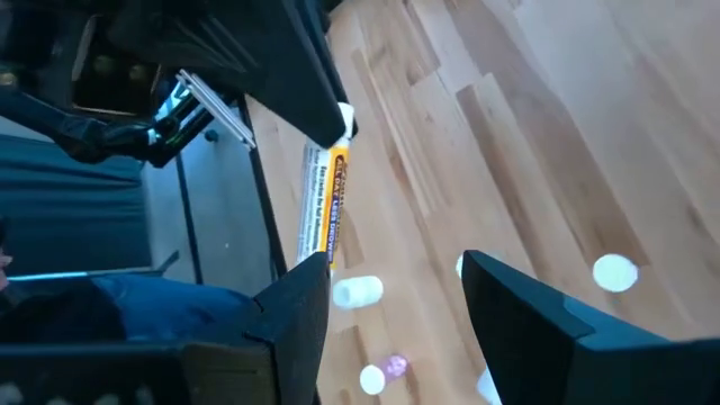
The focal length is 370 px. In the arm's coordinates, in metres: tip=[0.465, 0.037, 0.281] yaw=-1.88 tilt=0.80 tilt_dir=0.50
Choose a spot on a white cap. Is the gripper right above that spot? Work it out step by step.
White cap: at (613, 269)
Going straight down, the gripper lands at: (562, 264)
Offset right in the image ≈ 0.042 m
Offset up in the image ≈ -0.003 m
Image right, in the arm's axes = (cos(yaw), sin(yaw)) = (cos(-1.88), sin(-1.88)) = (-0.304, -0.953)
Image up, in the arm's axes = (-sin(yaw), cos(yaw)) = (0.953, -0.304)
Move = offset right · image right + offset up · image up = 0.042 · (-0.304, -0.953) + (-0.003) · (0.953, -0.304) = (-0.016, -0.039) m
New position = tip + move = (0.465, 0.037) + (-0.016, -0.039) = (0.449, -0.002) m
Length of the move = √((-0.016)² + (-0.039)²) = 0.042 m
Lined up (within 0.02 m)? 0.042 ≥ 0.02, so no
